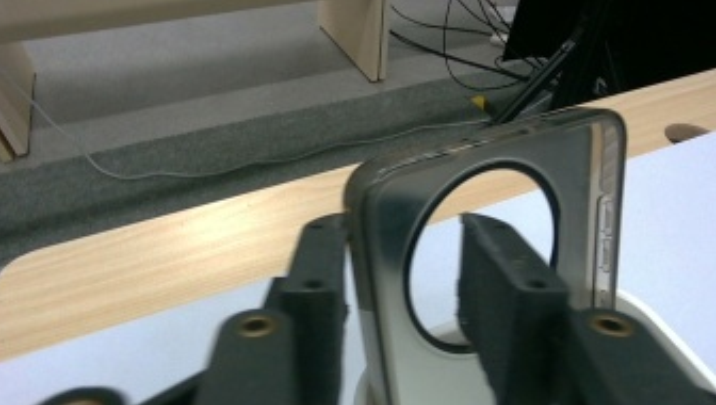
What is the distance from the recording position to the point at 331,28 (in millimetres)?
1969

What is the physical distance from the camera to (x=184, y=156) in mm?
1458

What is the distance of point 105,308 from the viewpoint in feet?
0.882

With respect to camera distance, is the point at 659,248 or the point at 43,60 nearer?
the point at 659,248

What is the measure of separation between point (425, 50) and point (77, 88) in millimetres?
1365

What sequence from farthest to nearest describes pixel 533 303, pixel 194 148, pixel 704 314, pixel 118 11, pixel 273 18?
1. pixel 273 18
2. pixel 194 148
3. pixel 118 11
4. pixel 704 314
5. pixel 533 303

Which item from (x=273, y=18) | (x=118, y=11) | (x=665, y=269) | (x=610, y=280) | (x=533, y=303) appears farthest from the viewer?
(x=273, y=18)

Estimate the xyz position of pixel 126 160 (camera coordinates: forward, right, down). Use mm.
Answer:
(1438, -711, -127)

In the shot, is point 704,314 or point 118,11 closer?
point 704,314

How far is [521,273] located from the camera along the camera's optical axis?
7.9 cm

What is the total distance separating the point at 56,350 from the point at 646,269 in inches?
13.07

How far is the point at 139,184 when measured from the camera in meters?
1.363

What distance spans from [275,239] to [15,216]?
1296 millimetres

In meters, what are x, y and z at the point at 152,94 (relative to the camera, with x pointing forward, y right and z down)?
(1.722, -0.753, -0.394)

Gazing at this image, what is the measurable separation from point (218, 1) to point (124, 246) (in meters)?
1.290

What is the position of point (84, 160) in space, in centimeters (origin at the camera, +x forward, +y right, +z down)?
(143.6, -84.1, -12.7)

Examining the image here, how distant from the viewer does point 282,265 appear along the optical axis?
0.297 m

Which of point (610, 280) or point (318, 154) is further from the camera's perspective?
point (318, 154)

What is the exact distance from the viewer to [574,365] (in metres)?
0.066

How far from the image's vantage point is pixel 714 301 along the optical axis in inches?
10.16

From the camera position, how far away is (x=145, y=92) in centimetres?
173.0

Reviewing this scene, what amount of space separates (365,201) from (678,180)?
0.345 meters

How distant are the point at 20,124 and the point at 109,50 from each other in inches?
24.66
